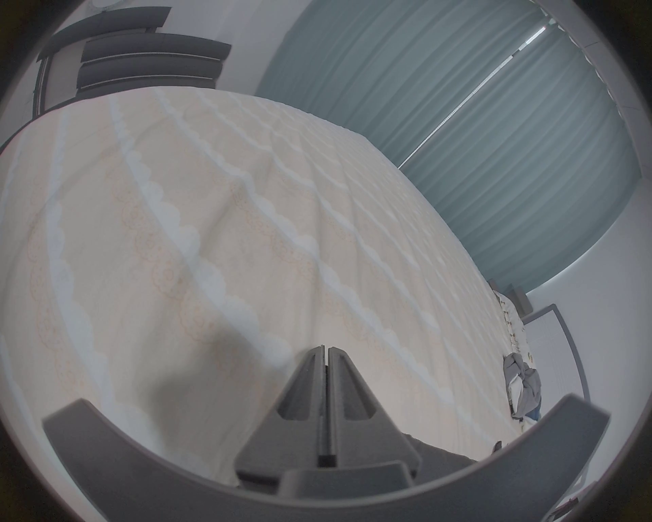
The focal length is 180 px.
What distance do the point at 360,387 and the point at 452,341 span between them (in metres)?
0.249

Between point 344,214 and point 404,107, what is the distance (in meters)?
1.450

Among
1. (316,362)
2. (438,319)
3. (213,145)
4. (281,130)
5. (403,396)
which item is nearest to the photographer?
(316,362)

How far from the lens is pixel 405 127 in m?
1.057

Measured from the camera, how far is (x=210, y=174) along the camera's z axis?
13.0 centimetres

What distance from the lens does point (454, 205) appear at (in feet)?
3.803

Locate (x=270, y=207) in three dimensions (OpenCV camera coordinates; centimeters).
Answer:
(-4.9, -4.9, 15.1)

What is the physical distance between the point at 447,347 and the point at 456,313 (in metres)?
0.115

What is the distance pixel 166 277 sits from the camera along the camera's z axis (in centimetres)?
7.5

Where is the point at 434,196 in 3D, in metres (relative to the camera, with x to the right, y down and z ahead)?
(0.863, -0.513, 1.204)

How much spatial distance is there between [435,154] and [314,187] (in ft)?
4.524

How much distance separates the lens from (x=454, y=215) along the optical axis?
3.922 feet

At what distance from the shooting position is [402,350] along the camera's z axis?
0.150 m

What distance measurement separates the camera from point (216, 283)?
92 millimetres

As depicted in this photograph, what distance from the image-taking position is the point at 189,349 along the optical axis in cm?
6.7

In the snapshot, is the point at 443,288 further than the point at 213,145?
Yes

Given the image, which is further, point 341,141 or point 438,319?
point 341,141

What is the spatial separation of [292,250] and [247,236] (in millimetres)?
37

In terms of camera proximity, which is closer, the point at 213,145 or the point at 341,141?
the point at 213,145

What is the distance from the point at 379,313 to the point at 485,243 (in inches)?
65.01

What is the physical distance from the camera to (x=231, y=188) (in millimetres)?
135

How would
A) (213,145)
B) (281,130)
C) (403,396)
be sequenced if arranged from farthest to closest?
(281,130)
(213,145)
(403,396)

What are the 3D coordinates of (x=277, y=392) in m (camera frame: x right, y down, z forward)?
(-0.026, 0.071, 0.080)
